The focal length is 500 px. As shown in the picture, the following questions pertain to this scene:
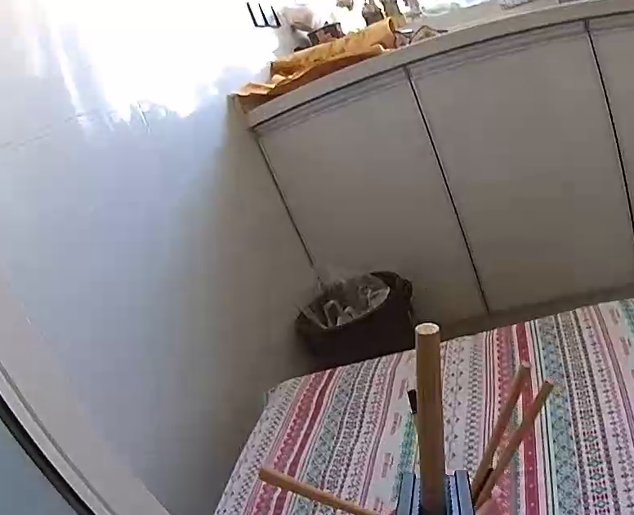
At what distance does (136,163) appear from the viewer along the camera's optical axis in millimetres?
843

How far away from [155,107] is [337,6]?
92.4 centimetres

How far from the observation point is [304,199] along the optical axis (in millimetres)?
1248

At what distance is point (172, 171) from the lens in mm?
925

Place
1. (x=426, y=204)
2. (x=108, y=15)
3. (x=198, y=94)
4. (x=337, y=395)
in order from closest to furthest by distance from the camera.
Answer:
(x=337, y=395), (x=108, y=15), (x=198, y=94), (x=426, y=204)

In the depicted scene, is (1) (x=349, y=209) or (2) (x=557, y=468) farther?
(1) (x=349, y=209)

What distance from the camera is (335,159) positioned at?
46.43 inches

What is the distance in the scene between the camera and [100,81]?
0.794 metres

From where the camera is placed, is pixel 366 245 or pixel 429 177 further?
pixel 366 245

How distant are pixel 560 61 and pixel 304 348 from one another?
2.817ft

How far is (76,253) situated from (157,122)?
1.119 feet

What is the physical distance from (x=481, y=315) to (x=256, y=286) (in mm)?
566

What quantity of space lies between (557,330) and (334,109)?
72.7cm

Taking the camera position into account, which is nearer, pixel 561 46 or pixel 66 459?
pixel 66 459

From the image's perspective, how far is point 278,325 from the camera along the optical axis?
1104 mm

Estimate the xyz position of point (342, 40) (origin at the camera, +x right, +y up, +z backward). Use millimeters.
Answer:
(41, 611, -1321)

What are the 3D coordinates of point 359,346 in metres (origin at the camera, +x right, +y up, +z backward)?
(0.089, -0.186, -1.040)

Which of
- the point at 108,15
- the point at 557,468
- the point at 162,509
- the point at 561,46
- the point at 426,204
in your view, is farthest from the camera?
the point at 426,204

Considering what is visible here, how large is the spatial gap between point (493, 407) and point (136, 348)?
524 millimetres

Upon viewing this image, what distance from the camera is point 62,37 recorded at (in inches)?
28.27

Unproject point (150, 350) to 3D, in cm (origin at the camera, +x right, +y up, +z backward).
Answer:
(-26.7, -13.3, -76.0)

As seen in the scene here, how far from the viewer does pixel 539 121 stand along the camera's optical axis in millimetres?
986

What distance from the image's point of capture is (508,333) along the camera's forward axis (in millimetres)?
681
